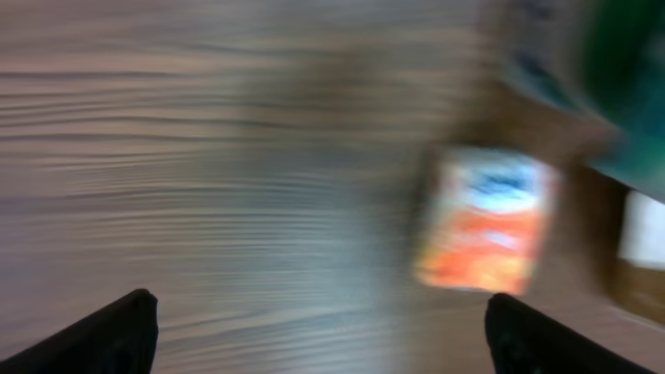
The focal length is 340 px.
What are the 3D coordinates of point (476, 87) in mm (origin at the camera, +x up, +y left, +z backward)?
(48, -73, -166)

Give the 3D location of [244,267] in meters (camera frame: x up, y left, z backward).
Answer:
(-0.052, 0.054, -0.213)

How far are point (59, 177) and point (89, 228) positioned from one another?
35mm

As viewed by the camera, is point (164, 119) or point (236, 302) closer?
point (164, 119)

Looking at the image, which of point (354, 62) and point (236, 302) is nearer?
point (354, 62)

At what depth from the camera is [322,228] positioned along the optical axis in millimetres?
200

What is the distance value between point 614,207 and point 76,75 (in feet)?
0.978

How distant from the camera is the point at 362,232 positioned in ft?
0.656

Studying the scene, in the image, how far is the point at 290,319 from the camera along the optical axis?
0.229 meters

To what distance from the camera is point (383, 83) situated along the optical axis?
0.546ft

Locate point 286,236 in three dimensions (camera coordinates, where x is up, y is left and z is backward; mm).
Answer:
(-30, 26, -203)

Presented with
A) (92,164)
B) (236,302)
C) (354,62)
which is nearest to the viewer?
(354,62)

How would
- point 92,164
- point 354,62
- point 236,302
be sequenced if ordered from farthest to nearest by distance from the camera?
point 236,302 > point 92,164 > point 354,62

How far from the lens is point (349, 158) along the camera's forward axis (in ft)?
0.598

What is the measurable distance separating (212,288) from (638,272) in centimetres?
26.7

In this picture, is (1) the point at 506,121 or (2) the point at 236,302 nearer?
(1) the point at 506,121

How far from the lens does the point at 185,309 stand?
0.228 m

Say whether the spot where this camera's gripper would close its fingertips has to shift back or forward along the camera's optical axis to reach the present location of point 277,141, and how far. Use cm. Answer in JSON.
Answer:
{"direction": "forward", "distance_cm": 8.5}

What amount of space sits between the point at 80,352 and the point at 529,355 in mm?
96

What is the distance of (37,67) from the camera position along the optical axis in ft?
0.552

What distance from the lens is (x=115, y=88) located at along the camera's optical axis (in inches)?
6.74

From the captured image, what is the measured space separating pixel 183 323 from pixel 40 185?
124 millimetres

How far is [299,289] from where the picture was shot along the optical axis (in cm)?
21.8

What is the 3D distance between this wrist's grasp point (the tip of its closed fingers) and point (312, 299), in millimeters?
133

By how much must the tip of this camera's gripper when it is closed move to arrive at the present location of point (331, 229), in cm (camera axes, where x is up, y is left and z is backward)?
(0.9, -0.2, -10.5)

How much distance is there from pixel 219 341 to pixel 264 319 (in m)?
0.040

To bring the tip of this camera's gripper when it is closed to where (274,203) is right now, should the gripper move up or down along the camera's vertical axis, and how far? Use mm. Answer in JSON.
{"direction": "up", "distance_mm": 25}
